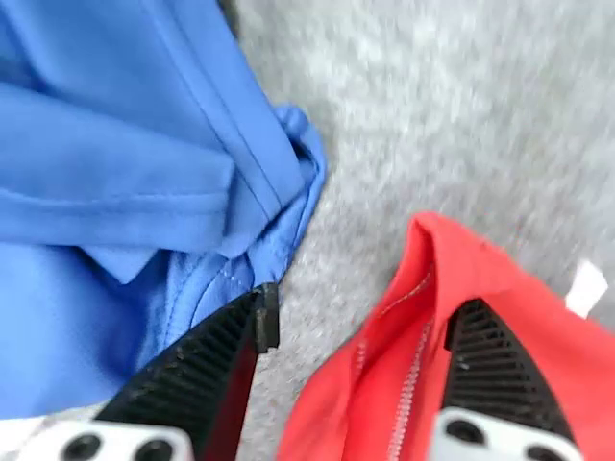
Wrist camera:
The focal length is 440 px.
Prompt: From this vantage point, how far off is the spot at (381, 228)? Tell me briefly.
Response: That's 7.0 inches.

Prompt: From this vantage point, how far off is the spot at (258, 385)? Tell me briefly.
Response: That's 7.5 inches.

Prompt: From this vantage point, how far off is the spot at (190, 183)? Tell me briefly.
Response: That's 5.1 inches.

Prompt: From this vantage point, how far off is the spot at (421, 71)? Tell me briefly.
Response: That's 6.4 inches.

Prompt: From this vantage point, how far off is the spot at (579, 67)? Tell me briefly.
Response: That's 6.6 inches.

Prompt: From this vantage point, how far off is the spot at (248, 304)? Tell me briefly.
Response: That's 4.8 inches.

